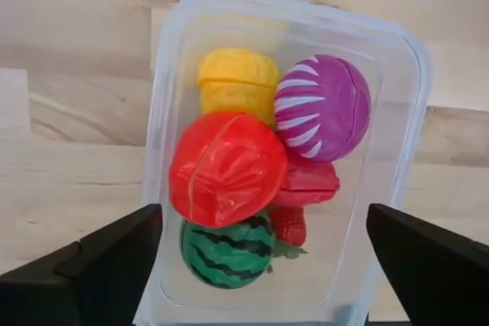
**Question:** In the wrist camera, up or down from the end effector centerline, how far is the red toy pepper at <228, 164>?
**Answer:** 0.3 in up

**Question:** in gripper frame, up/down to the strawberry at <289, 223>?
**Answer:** 1.9 in down

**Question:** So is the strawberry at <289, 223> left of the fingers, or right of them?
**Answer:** Right

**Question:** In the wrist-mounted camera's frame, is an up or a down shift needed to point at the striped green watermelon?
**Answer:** Down

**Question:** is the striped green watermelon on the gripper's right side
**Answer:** No

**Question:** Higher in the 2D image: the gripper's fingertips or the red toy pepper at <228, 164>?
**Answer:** The red toy pepper at <228, 164>

